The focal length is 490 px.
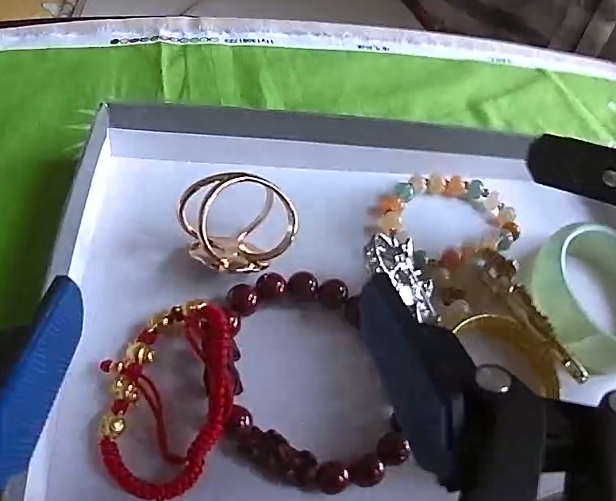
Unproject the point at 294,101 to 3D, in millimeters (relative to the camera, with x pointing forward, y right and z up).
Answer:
(264, -6, 83)

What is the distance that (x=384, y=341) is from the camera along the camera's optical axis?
105 mm

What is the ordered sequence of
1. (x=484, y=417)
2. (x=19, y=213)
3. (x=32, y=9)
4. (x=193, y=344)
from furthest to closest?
(x=32, y=9) > (x=19, y=213) > (x=193, y=344) > (x=484, y=417)

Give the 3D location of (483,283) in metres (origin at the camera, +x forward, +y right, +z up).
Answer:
(0.200, 0.075, -0.016)

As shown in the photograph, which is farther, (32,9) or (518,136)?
(32,9)

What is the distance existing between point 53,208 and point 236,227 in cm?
7.9

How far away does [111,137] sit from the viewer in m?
0.197

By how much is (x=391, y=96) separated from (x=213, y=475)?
23.3 cm

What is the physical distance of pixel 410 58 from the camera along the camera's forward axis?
1.048 ft

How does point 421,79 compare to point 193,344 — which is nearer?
point 193,344

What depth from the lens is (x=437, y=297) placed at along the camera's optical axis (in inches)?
7.50

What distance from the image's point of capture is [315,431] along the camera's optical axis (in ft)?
0.510

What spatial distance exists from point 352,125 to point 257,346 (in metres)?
0.109

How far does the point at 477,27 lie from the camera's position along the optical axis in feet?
2.248

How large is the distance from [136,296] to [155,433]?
53 mm

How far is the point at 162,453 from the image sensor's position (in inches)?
5.40

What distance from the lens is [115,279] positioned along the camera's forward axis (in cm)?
17.2

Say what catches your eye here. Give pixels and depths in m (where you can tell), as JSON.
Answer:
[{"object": "gold ring", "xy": [236, 222]}, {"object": "pale green bangle", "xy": [602, 298]}, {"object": "white tray", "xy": [145, 147], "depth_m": 0.204}, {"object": "grey-walled tray", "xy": [98, 147], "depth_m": 0.182}, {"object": "red cord bracelet", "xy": [165, 401]}]
